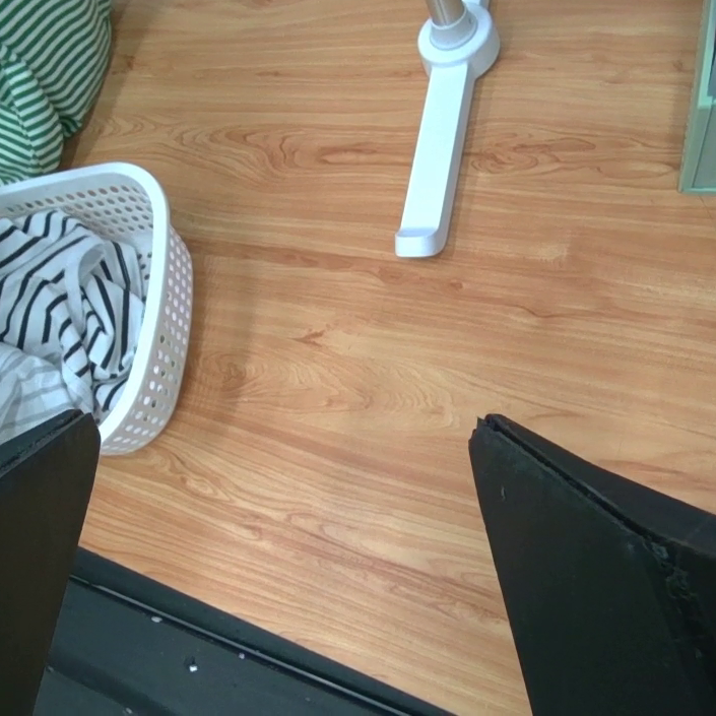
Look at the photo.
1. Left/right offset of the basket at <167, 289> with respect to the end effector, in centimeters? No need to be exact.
left: 9
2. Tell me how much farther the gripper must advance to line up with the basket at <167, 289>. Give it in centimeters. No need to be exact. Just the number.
26
